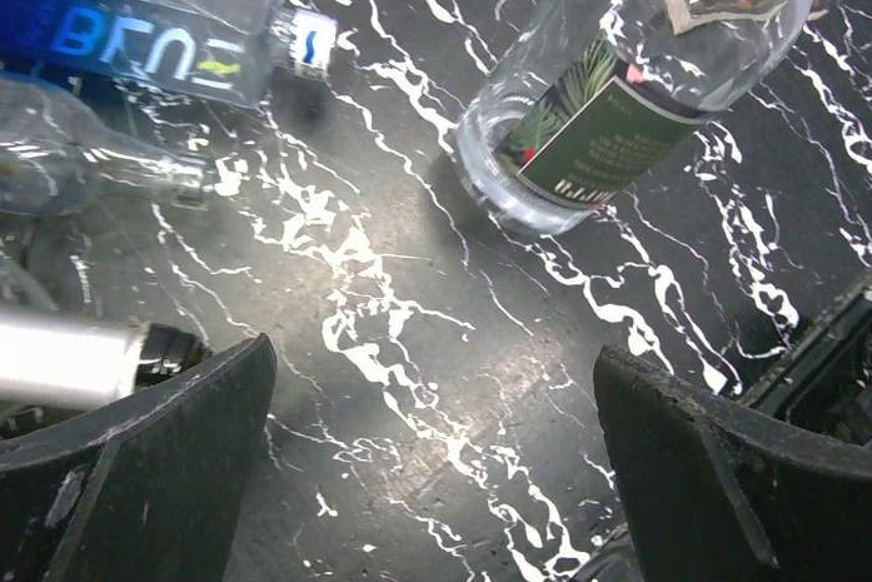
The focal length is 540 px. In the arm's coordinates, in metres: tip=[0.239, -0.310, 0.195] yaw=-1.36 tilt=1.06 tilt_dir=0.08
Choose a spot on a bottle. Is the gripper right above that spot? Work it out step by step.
Bottle: pixel (25, 157)
Spot straight below the gripper: (363, 366)
Offset right in the image ≈ -0.160 m
Offset up in the image ≈ 0.089 m
Image right, in the arm's axes = (cos(yaw), sin(yaw)) = (cos(-1.36), sin(-1.36)) = (0.209, -0.978)
Image up, in the arm's axes = (-sin(yaw), cos(yaw)) = (0.978, 0.209)
Move = offset right · image right + offset up · image up = -0.160 · (0.209, -0.978) + 0.089 · (0.978, 0.209) = (0.054, 0.175) m
Target = tip + move = (0.239, -0.310) + (0.054, 0.175) = (0.293, -0.135) m
Distance to move = √(0.054² + 0.175²) = 0.183 m
Lined up (within 0.02 m)? 0.183 ≥ 0.02, so no
